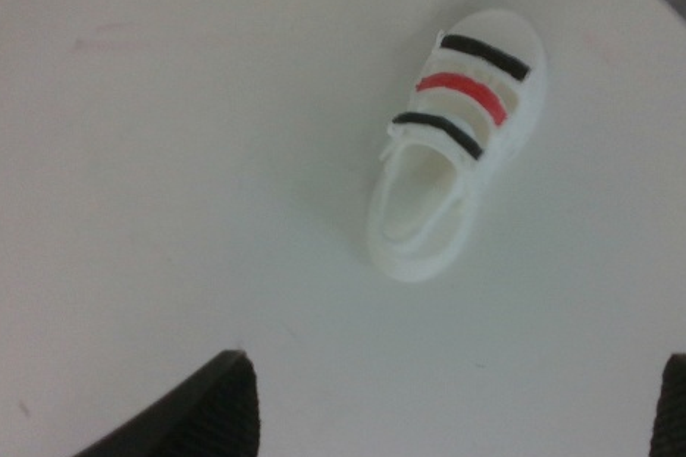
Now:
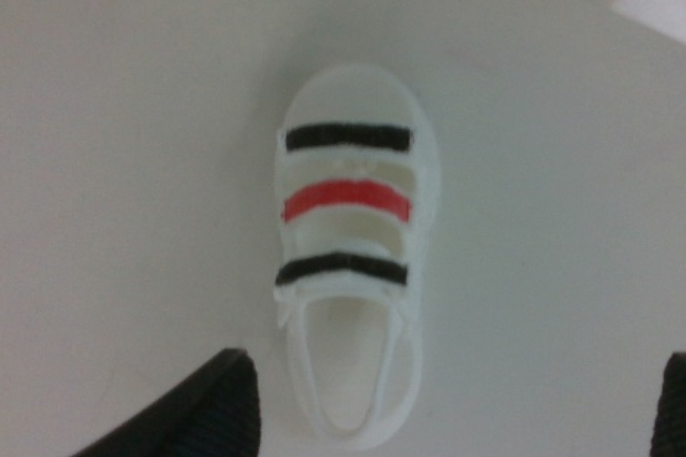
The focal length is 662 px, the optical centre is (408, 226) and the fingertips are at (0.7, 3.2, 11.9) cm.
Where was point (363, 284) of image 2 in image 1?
[450, 145]
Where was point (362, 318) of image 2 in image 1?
[436, 184]
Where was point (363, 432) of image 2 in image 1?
[401, 252]
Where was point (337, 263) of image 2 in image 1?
[438, 124]
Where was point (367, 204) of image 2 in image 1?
[476, 100]
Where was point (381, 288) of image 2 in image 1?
[460, 154]
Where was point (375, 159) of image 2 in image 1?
[496, 76]
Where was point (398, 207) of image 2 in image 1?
[497, 114]
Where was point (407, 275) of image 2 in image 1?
[481, 155]
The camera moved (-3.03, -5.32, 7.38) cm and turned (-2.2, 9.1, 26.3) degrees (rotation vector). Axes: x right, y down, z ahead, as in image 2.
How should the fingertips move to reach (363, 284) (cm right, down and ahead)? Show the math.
In image 1: (450, 145)
Lens distortion: small
Corrected for the turn = (450, 145) rotated by (2.2, -9.1, -26.3) degrees = (302, 133)
Parallax in y = 133 - 284 = -151 px
Pixels from centre = 133 - 226 = -93 px
Depth = (focal length * move down - pixels from centre * move ahead) / parallax = (662 * (-5.32) - (-93) * 7.38) / (-151) = (-3521.84 - (-686.34)) / (-151) = -2835.5 / (-151) = 18.8 cm
Right of the camera = (x - centre x) * depth / focal length = (363 - 408) * 18.8 / 662 = -1.3 cm
Down from the camera = (y - centre y) * depth / focal length = (284 - 226) * 18.8 / 662 = 1.6 cm
Offset = (right, down, depth) - fingertips = (-1.3, 1.6, 18.8) - (0.7, 3.2, 11.9) = (-2.0, -1.6, 6.9) cm
Between the fingers? no
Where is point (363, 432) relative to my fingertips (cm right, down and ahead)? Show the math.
In image 1: (401, 252)
Lens distortion: small
Corrected for the turn = (401, 252) rotated by (2.2, -9.1, -26.3) degrees = (305, 252)
Parallax in y = 252 - 432 = -180 px
Pixels from centre = 252 - 226 = 26 px
Depth = (focal length * move down - pixels from centre * move ahead) / parallax = (662 * (-5.32) - 26 * 7.38) / (-180) = (-3521.84 - 191.88) / (-180) = -3713.72 / (-180) = 20.6 cm
Right of the camera = (x - centre x) * depth / focal length = (363 - 408) * 20.6 / 662 = -1.4 cm
Down from the camera = (y - centre y) * depth / focal length = (432 - 226) * 20.6 / 662 = 6.4 cm
Offset = (right, down, depth) - fingertips = (-1.4, 6.4, 20.6) - (0.7, 3.2, 11.9) = (-2.1, 3.2, 8.7) cm
Between the fingers? no
